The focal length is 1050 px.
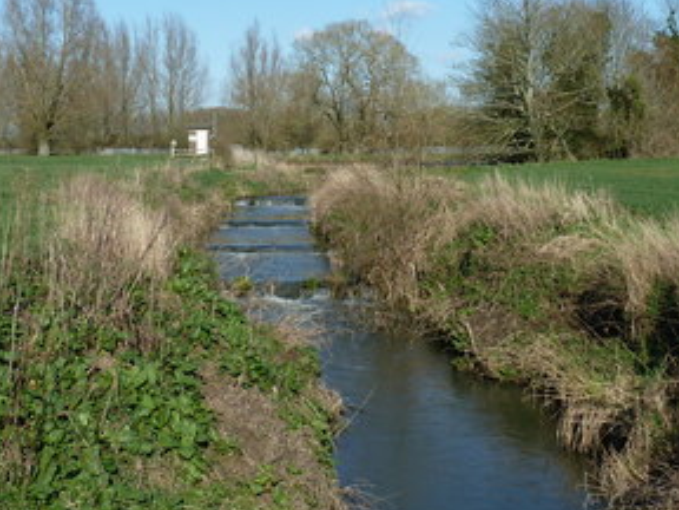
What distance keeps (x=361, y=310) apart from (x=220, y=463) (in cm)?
912

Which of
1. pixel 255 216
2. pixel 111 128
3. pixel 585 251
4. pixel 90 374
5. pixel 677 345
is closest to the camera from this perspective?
pixel 90 374

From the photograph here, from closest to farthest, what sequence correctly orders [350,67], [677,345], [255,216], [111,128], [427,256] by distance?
[677,345] < [427,256] < [255,216] < [350,67] < [111,128]

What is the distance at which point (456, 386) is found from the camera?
1225 centimetres

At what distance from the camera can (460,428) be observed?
34.9ft

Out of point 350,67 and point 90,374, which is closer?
point 90,374

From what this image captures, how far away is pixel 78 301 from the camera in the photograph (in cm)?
795

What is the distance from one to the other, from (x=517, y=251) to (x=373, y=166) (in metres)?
8.21

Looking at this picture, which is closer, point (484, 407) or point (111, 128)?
point (484, 407)

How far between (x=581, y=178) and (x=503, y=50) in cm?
1927

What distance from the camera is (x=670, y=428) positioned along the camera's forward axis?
8.50 m

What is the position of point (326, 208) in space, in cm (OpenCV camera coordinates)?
(-30, -109, 2462)

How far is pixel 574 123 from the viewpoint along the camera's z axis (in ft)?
171

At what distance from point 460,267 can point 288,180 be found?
25226 mm

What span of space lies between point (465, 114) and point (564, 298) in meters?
39.0

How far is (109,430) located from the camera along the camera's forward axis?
6606 mm

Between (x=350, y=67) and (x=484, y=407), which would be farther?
(x=350, y=67)

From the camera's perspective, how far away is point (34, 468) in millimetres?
6147

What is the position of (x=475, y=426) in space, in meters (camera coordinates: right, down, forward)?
(1.36, 1.70, 10.72)

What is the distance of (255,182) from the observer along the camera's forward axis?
130ft

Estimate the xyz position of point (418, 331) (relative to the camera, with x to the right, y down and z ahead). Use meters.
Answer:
(1.10, 1.05, 14.73)

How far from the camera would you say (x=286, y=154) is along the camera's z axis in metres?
48.2

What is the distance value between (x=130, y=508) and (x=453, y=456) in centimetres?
427
